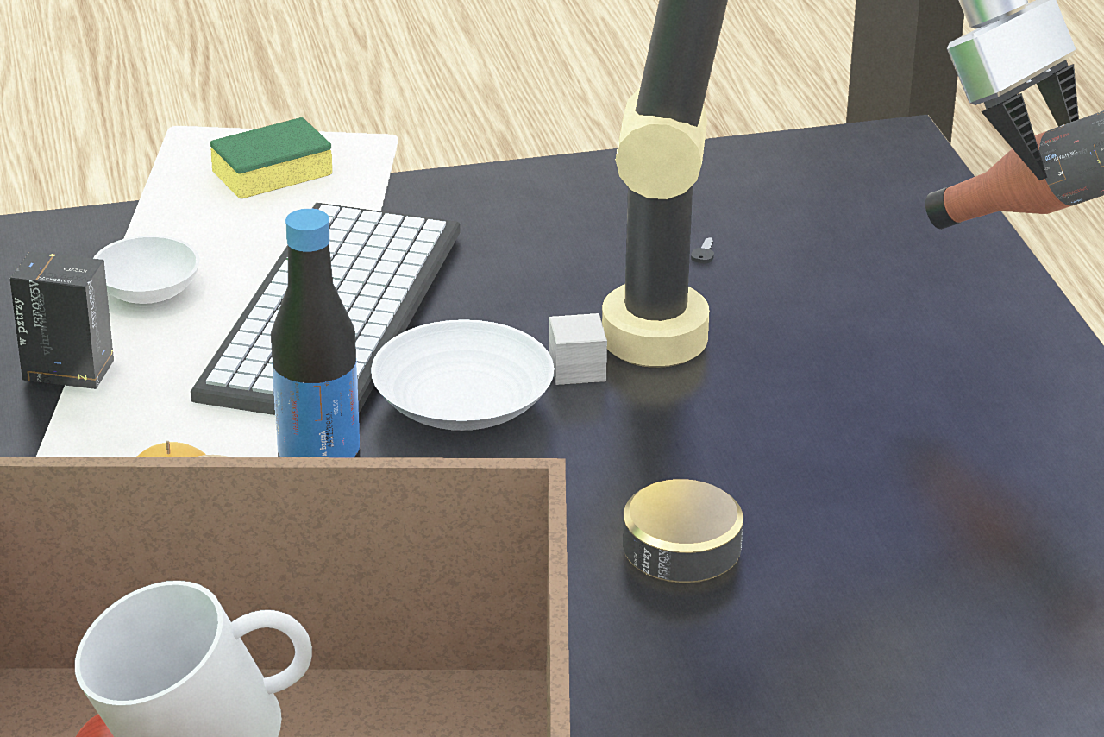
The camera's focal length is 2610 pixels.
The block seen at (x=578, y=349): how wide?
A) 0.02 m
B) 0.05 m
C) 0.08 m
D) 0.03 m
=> B
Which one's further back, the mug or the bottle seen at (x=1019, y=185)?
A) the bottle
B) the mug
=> A
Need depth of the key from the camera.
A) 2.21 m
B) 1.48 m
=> A
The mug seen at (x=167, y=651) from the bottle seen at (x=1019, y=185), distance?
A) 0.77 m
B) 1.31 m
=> A
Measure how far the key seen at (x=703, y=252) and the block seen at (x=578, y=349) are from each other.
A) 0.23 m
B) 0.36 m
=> A
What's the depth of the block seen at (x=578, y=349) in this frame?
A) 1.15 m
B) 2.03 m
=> B
